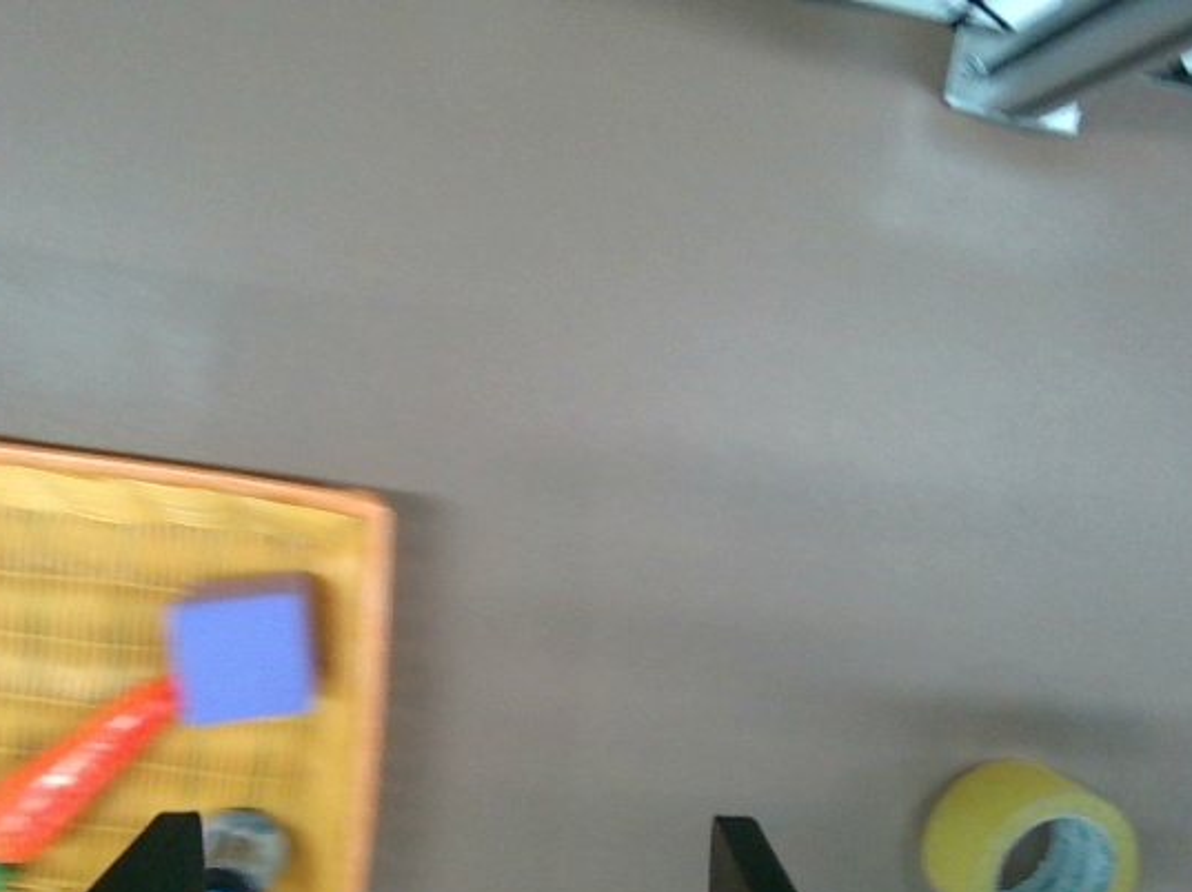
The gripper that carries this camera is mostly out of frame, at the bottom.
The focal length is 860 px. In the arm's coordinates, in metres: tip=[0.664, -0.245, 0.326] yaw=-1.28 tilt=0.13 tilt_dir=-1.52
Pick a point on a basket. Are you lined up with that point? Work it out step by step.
Basket: pixel (3, 578)
Spot straight below the gripper: (421, 585)
Offset right in the picture ~ -0.223 m
Offset up in the picture ~ 0.012 m
Picture right, in the arm's axes = (cos(yaw), sin(yaw)) = (cos(-1.28), sin(-1.28)) = (0.287, -0.958)
Picture up, in the arm's axes = (-sin(yaw), cos(yaw)) = (0.958, 0.287)
Move = offset right * picture right + offset up * picture up = -0.223 * (0.287, -0.958) + 0.012 * (0.958, 0.287) = (-0.053, 0.217) m
Target = tip + move = (0.664, -0.245) + (-0.053, 0.217) = (0.611, -0.028) m
Distance to move = sqrt((-0.053)**2 + 0.217**2) = 0.223 m
Lined up (within 0.02 m)? 0.223 >= 0.02, so no
